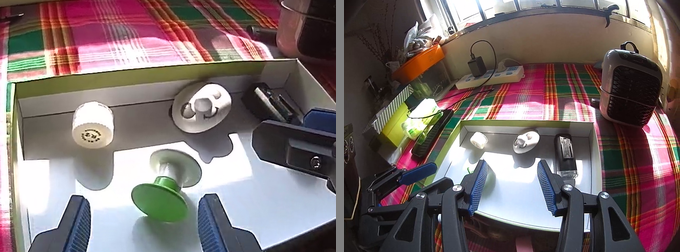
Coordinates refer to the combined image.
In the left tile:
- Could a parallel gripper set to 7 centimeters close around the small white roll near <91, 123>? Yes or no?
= Yes.
